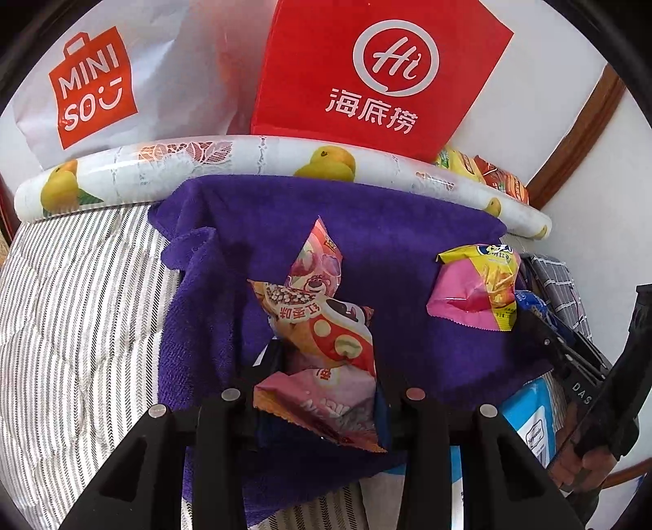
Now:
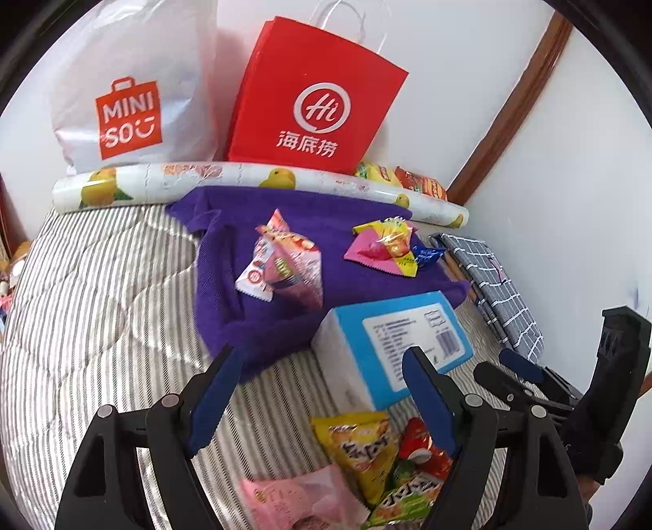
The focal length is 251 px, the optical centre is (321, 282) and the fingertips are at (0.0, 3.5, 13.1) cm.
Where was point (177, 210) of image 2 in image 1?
[161, 218]
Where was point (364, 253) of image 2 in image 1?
[456, 303]
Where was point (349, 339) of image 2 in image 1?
out of view
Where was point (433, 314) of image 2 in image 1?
[534, 429]
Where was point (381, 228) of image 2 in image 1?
[483, 263]
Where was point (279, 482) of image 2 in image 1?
out of view
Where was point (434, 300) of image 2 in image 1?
[539, 401]
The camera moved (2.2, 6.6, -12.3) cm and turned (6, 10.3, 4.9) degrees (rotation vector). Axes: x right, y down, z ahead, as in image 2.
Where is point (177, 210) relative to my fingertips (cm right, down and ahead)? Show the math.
In image 1: (161, 218)
Lens distortion: large, but it mostly cancels out here
Without the rotation = (161, 218) rotated by (-6, -10.3, -4.9) degrees = (88, 256)
Parallax in x = 88 − 177 = -89 px
Pixels from centre = 88 − 321 = -233 px
Depth = (focal length × move right − pixels from centre × move ahead) ÷ parallax = (251 × 2.2 − (-233) × (-12.3)) ÷ (-89) = (552.2 − 2865.9) ÷ (-89) = -2313.7 ÷ (-89) = 26.0 cm
Right of the camera ≈ -17.6 cm
Down from the camera ≈ -8.7 cm
From the fingertips = (right, down, depth) − fingertips = (-17.6, -8.7, 26.0) − (0.0, 3.5, 13.1) = (-17.6, -12.2, 12.9) cm
Would the fingertips close on that exact spot? no
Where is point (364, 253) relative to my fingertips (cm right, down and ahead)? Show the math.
In image 1: (456, 303)
Lens distortion: large, but it mostly cancels out here
Without the rotation = (456, 303) rotated by (-6, -10.3, -4.9) degrees = (406, 318)
Parallax in y = 318 − 253 = 65 px
Pixels from centre = 318 − 282 = 36 px
Depth = (focal length × move down − pixels from centre × move ahead) ÷ parallax = (251 × 6.6 − 36 × (-12.3)) ÷ 65 = (1656.6 − (-442.8)) ÷ 65 = 2099.4 ÷ 65 = 32.3 cm
Right of the camera = (x − centre x) × depth ÷ focal length = (364 − 321) × 32.3 ÷ 251 = 5.5 cm
Down from the camera = (y − centre y) × depth ÷ focal length = (253 − 282) × 32.3 ÷ 251 = -3.7 cm
From the fingertips = (right, down, depth) − fingertips = (5.5, -3.7, 32.3) − (0.0, 3.5, 13.1) = (5.5, -7.2, 19.2) cm
Would the fingertips close on that exact spot? no
